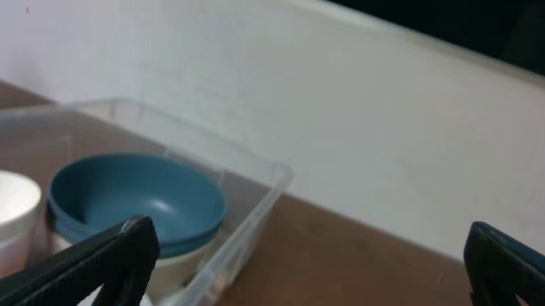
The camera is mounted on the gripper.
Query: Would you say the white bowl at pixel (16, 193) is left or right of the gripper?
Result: Left
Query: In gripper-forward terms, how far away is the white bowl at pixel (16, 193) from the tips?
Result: Roughly 141 mm
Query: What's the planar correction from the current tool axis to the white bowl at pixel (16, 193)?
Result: 237 mm to the left, then 85 mm down
